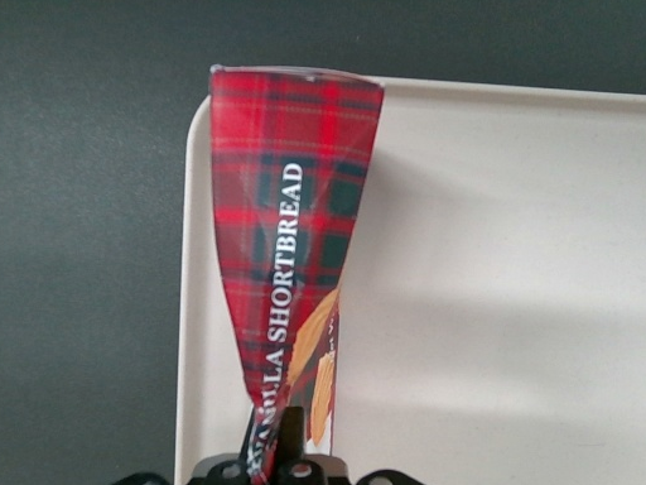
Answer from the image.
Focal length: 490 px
**Question:** What's the camera's distance to the red cookie box at x=288, y=259?
(A) 2.6 in
(B) 4.5 in
**Answer:** (B) 4.5 in

**Question:** Camera distance of the spot at pixel x=386, y=181?
(A) 8.7 in
(B) 16.8 in
**Answer:** (A) 8.7 in

**Question:** Depth to the spot at pixel x=207, y=323, please.
(A) 5.8 in
(B) 8.7 in
**Answer:** (B) 8.7 in

**Question:** From this vantage point, how far off is the spot at pixel x=416, y=173?
(A) 18.7 in
(B) 4.1 in
(C) 1.9 in
(D) 8.8 in
**Answer:** (D) 8.8 in

**Question:** Measure how far the spot at pixel x=416, y=173 and the red cookie box at x=288, y=259 are from each other.
(A) 4.9 in
(B) 8.7 in
(C) 15.4 in
(D) 27.4 in
**Answer:** (A) 4.9 in

